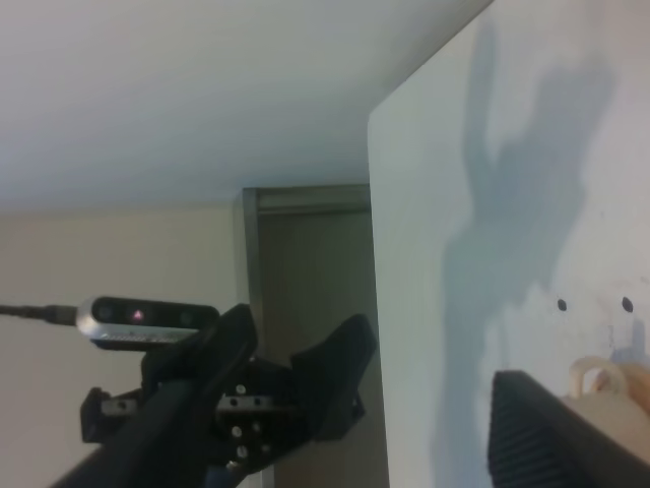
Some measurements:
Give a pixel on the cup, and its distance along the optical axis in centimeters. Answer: <594, 378>, 30 cm
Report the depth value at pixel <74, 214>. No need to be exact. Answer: 103 cm
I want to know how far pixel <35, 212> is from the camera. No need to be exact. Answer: 100 cm
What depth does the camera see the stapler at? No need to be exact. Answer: Not in view
